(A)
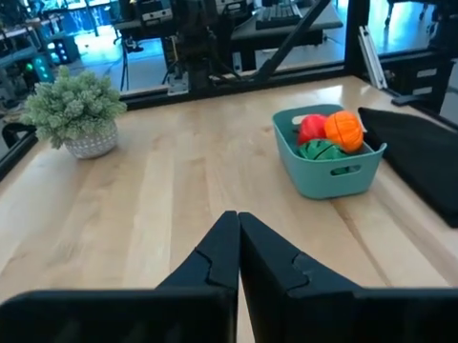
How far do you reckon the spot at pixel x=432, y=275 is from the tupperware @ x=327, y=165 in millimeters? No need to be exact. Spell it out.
one hundred thirty-six millimetres
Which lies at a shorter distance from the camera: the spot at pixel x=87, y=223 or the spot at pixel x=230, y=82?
the spot at pixel x=87, y=223
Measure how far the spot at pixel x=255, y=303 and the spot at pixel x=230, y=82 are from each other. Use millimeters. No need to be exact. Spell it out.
six hundred ninety millimetres
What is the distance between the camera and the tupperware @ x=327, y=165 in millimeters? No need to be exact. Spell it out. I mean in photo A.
three hundred thirty-eight millimetres
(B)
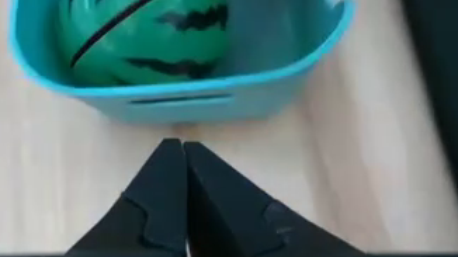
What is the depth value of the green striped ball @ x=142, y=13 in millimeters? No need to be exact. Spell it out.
one hundred thirty-four millimetres
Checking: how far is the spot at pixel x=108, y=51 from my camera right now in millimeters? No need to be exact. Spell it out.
one hundred thirty-five millimetres
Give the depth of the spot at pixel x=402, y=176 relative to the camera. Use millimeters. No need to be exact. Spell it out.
one hundred seventy-three millimetres
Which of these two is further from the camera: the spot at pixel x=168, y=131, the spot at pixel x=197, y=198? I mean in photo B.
the spot at pixel x=168, y=131
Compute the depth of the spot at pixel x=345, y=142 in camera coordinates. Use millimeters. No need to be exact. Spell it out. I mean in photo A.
three hundred seventy-six millimetres
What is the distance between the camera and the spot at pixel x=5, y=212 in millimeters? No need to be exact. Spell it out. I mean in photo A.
four hundred twenty-one millimetres
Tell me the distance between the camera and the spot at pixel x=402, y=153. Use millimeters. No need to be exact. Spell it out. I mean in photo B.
one hundred seventy-five millimetres
